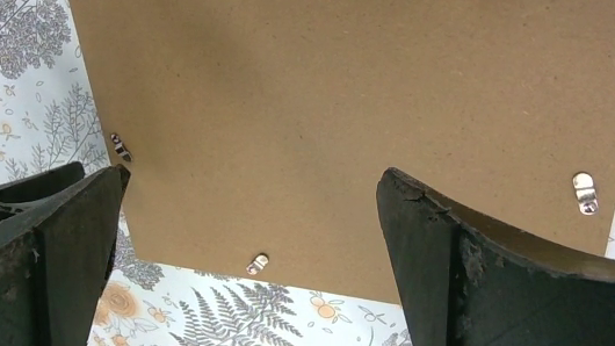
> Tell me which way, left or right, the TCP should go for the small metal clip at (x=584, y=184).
right
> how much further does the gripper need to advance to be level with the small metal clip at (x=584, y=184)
3.4cm
